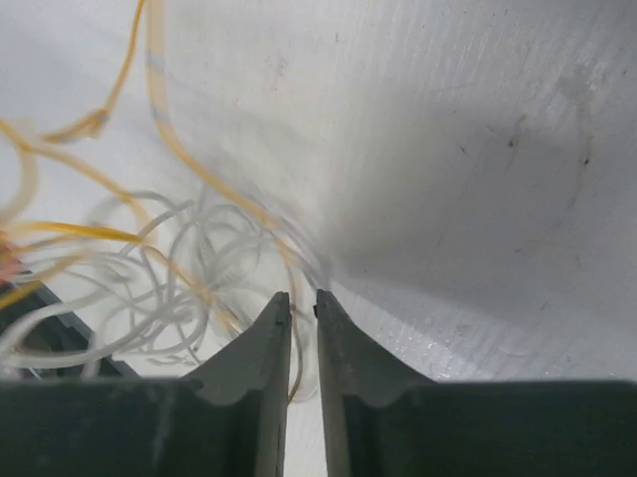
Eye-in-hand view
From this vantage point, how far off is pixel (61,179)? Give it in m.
It's roughly 0.266 m from the lens.
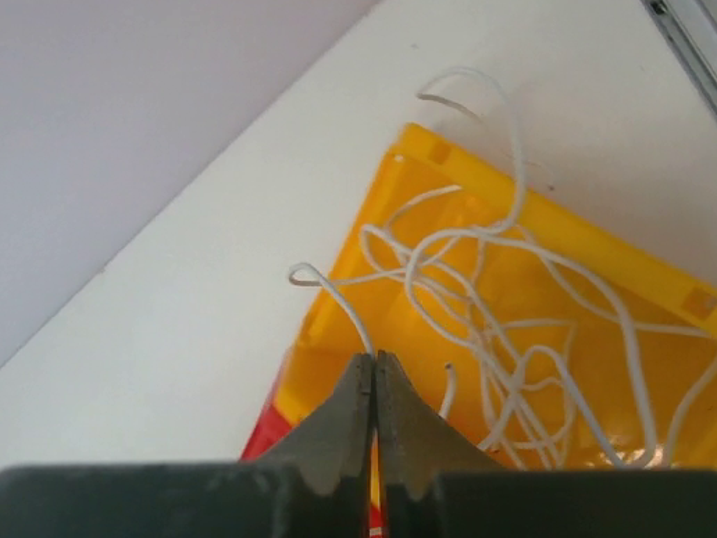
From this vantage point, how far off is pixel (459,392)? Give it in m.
It's roughly 0.244 m from the lens.
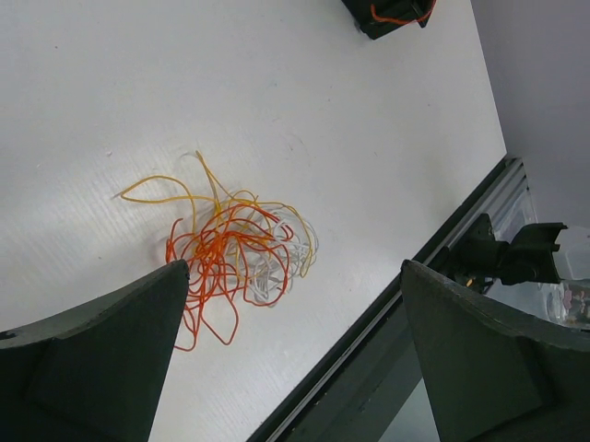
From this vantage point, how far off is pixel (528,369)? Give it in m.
It's roughly 0.067 m from the lens.
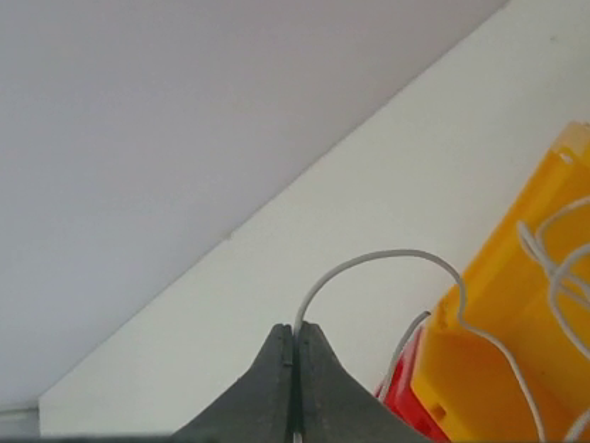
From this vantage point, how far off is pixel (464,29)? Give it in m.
It's roughly 0.314 m from the lens.
